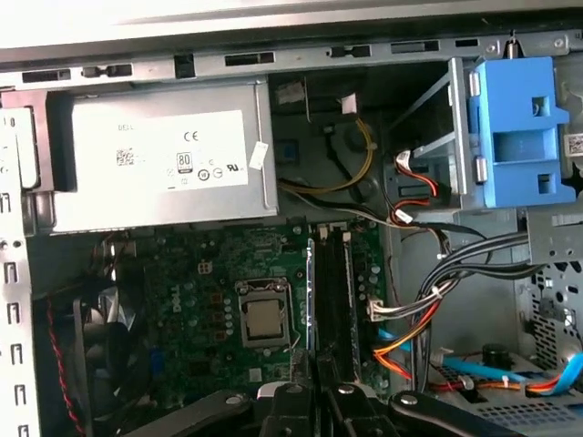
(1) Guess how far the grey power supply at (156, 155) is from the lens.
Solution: 20.6 cm.
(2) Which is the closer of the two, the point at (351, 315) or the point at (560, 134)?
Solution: The point at (560, 134).
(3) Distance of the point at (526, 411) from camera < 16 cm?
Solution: No.
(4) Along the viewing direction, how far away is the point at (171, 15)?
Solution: 19.1 cm.
